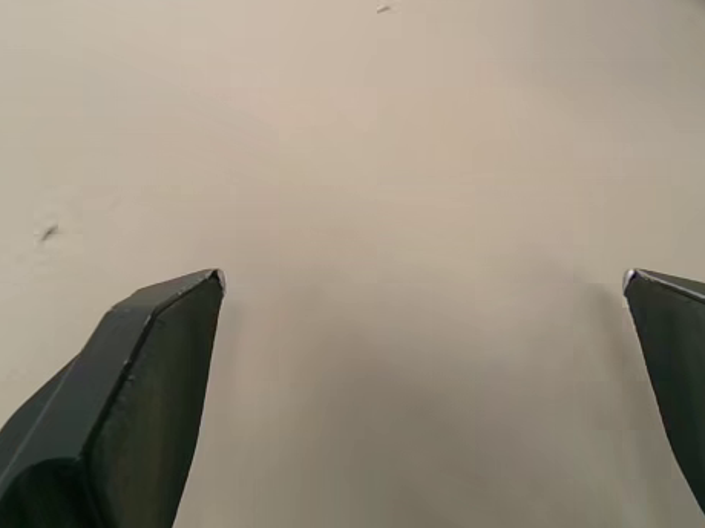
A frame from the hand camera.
The distance from the camera to the point at (581, 498) is 3.5 inches.
The picture puts the point at (362, 427) at a depth of 3.9 inches.
The camera is separated from the point at (452, 346) by 4.2 inches.
Measured from the camera, the point at (351, 398) is 4.1 inches away.
Depth comparison of the point at (434, 371) and the point at (189, 420): the farther is the point at (434, 371).
